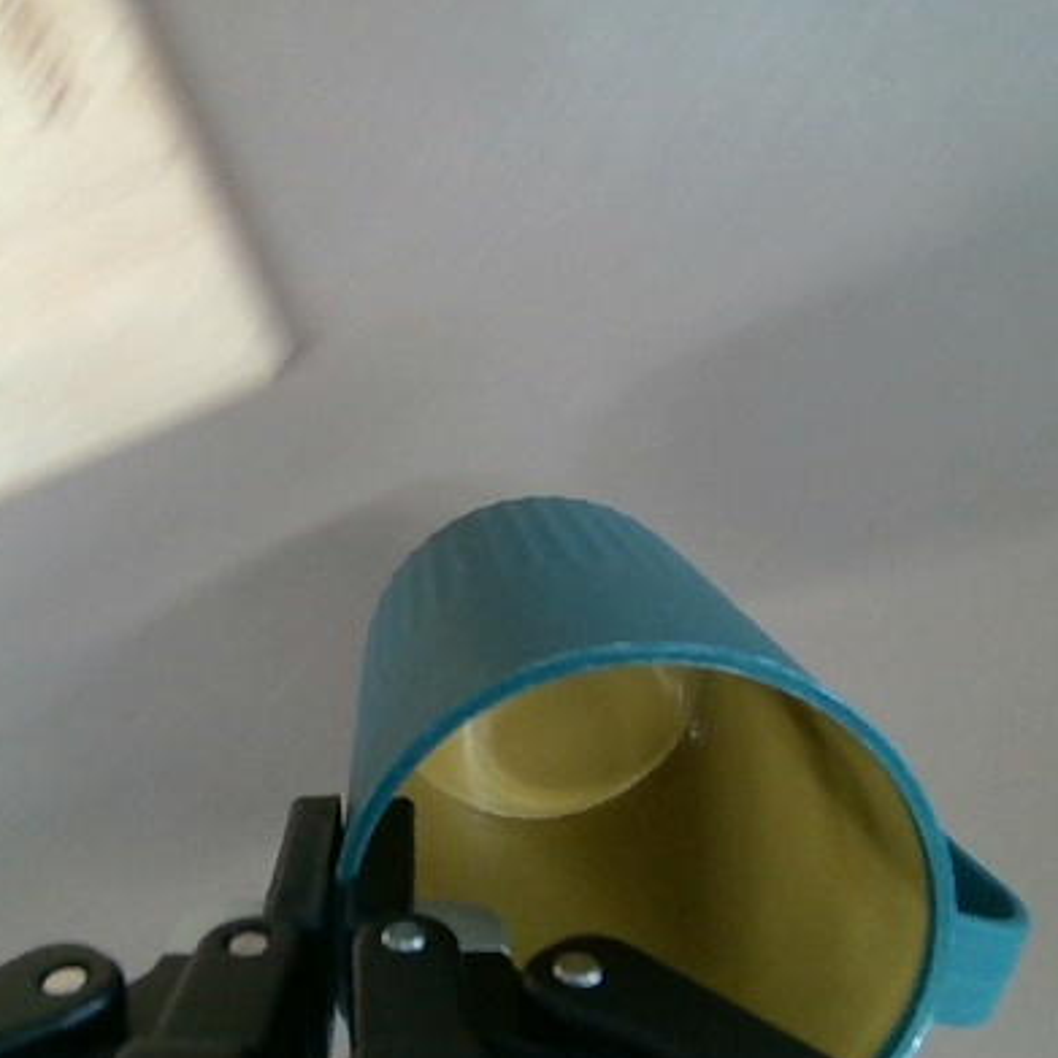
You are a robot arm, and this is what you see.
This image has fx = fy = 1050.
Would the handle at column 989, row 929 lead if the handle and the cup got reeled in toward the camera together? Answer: yes
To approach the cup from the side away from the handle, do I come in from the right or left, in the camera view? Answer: left
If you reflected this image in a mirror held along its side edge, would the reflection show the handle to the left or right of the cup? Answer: left
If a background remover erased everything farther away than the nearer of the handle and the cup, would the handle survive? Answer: yes
